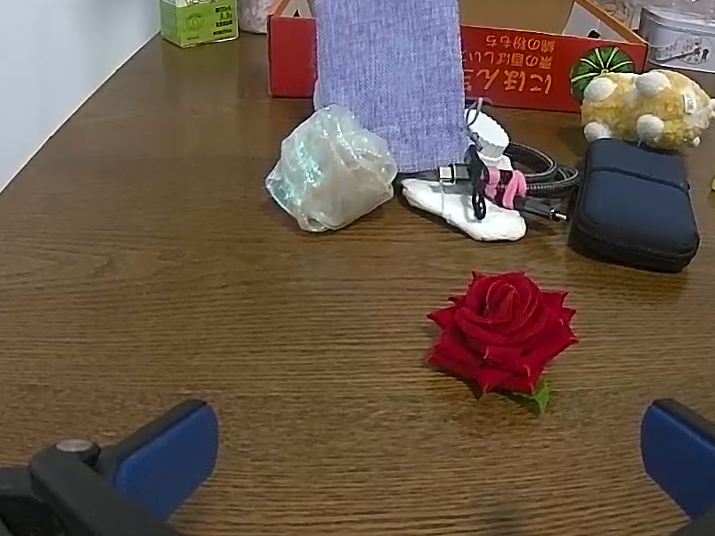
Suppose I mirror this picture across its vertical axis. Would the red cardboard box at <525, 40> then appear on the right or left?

Left

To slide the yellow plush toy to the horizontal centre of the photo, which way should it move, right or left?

Left

